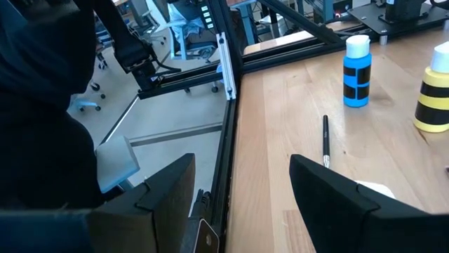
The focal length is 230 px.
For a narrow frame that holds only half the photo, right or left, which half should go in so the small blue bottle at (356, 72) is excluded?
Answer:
Left.
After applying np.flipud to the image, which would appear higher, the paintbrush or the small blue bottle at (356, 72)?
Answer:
The paintbrush.
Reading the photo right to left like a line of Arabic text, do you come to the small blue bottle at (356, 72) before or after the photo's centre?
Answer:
Before.
